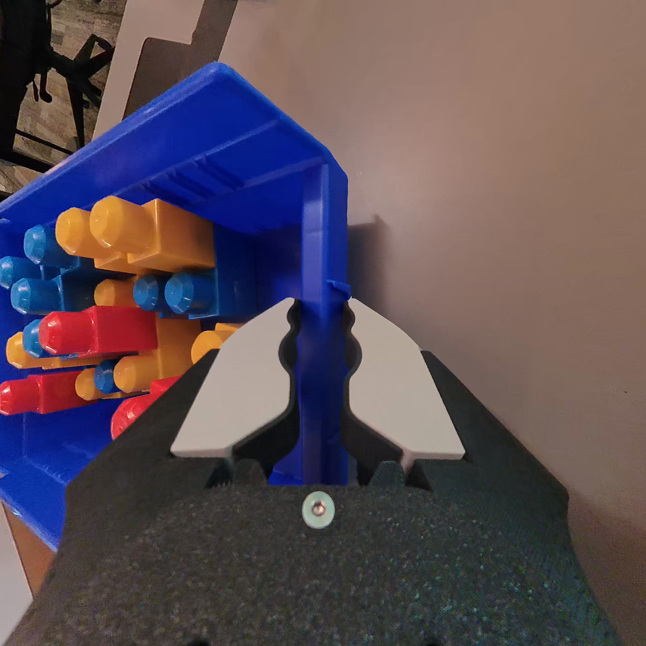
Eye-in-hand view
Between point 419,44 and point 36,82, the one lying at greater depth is point 36,82.
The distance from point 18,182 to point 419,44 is 398.4 centimeters.
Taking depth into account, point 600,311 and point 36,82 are 259.9 centimeters apart.
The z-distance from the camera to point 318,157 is 12.9 centimeters.
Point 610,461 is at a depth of 11.8 centimeters.
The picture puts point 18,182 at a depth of 257.1 centimeters.
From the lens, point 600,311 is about 12.0 centimeters away.
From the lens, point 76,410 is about 26.5 centimeters away.
